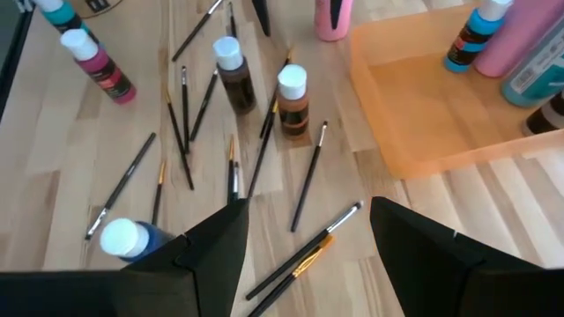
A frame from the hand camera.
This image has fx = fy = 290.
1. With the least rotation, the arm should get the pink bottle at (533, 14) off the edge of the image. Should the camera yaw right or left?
left
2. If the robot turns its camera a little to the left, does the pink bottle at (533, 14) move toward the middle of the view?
no
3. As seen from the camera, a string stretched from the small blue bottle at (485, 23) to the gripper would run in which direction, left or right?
left
